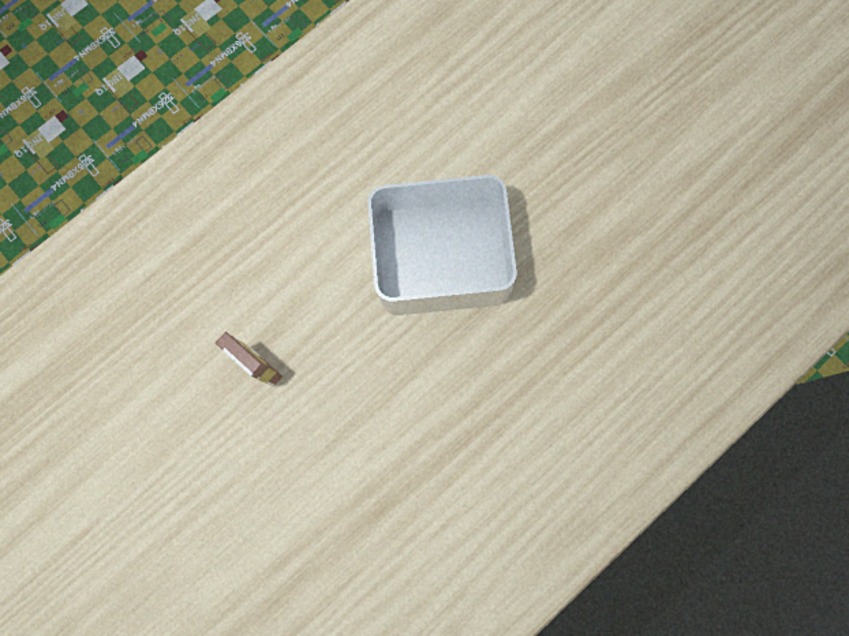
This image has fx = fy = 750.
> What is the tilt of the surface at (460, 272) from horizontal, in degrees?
0 degrees
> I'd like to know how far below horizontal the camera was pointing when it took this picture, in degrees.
78 degrees
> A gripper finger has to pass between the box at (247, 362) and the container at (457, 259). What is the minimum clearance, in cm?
10.7 centimetres
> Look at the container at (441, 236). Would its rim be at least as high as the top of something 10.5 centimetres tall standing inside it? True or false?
false
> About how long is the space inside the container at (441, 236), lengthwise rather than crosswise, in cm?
11.2 centimetres
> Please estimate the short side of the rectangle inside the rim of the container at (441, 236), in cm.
9.6 centimetres
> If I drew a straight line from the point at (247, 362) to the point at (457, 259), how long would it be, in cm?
20.8 centimetres
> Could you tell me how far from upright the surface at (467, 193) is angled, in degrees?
0 degrees
